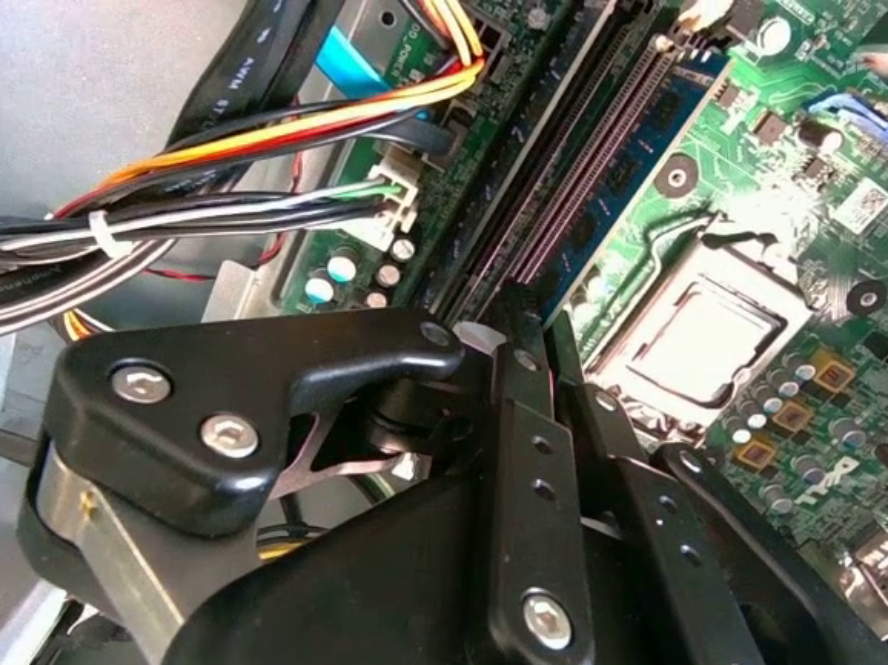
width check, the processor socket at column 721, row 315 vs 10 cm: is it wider no
